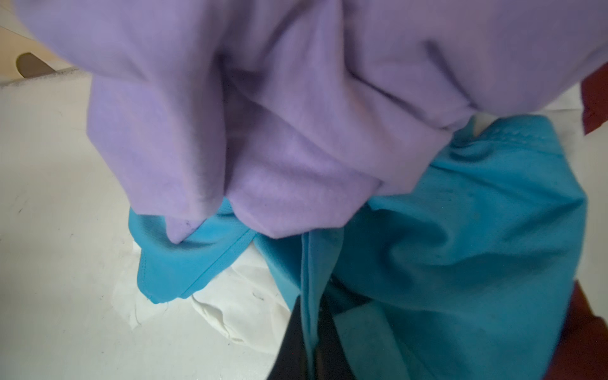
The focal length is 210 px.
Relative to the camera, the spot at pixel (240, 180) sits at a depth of 3.8 in.
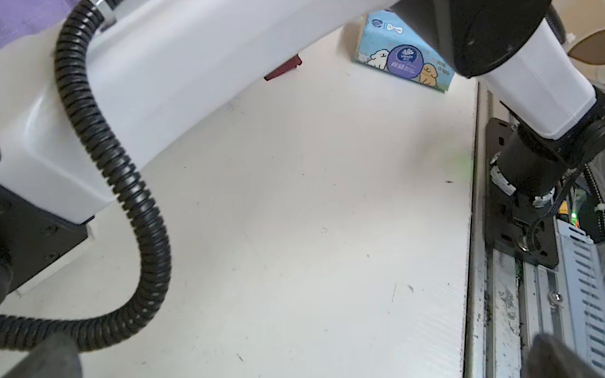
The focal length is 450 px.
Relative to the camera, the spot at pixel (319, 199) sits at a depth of 17.6 in.
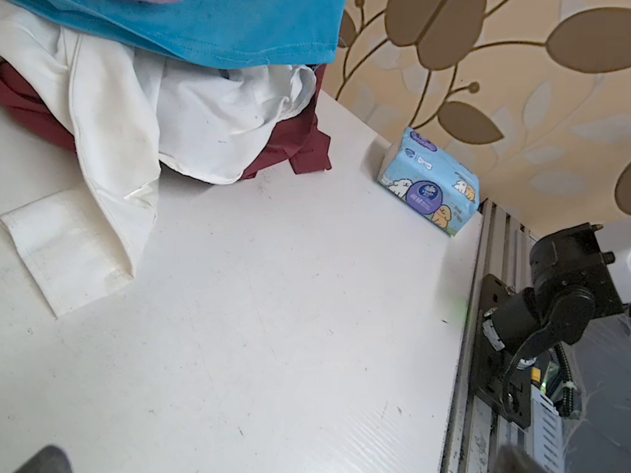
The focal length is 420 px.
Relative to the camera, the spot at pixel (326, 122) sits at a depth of 25.8 in.
